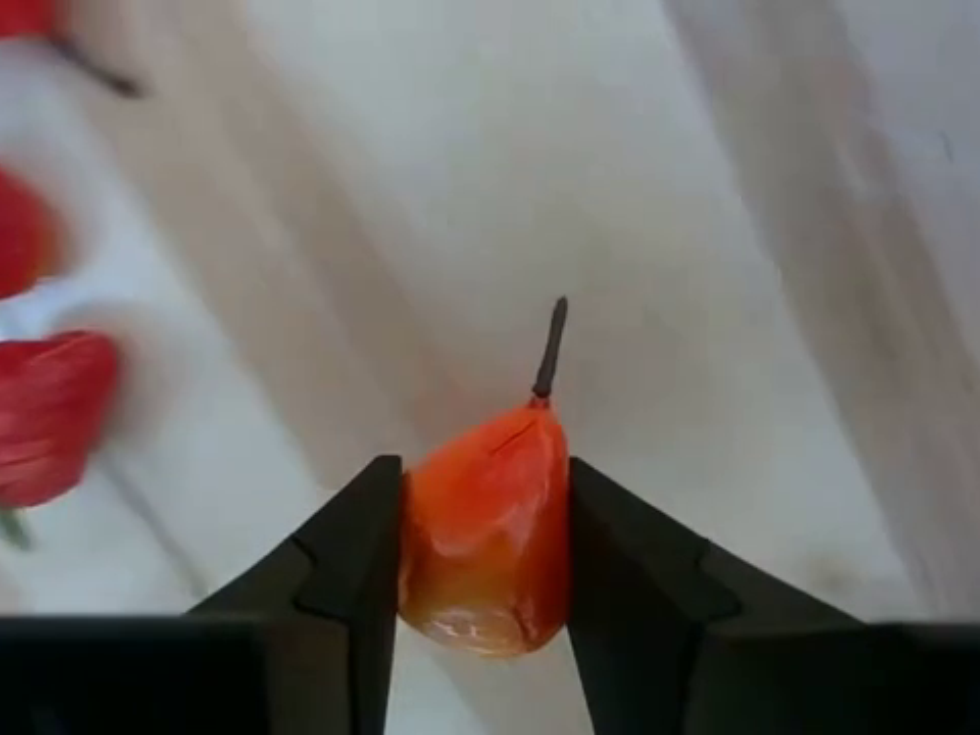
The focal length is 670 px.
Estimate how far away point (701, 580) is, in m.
0.066
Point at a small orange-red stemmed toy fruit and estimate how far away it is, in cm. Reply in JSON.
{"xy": [488, 525], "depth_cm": 9.0}
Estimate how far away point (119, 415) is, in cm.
13.6
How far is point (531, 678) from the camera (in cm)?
14.0
